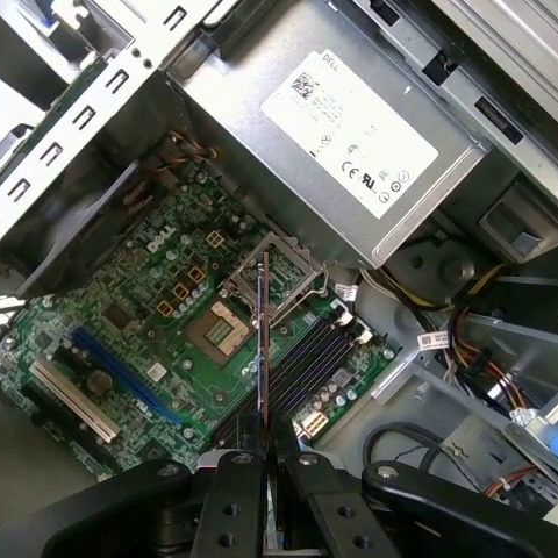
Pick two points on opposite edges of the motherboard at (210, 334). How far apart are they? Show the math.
Real size: about 24.8 cm
Endpoints: (79, 460), (300, 249)
Size in pixels = sqrt((300 - 79)^2 + (460 - 249)^2) = 306 px
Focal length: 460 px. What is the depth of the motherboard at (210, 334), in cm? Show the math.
Distance from the camera = focal length * real size / size in pixels = 460 * 24.8 / 306 = 37.3 cm
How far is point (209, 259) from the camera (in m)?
0.366
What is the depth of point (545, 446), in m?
0.221
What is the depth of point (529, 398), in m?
0.361
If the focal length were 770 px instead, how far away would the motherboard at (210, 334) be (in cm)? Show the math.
Distance from the camera = focal length * real size / size in pixels = 770 * 24.8 / 306 = 62.4 cm
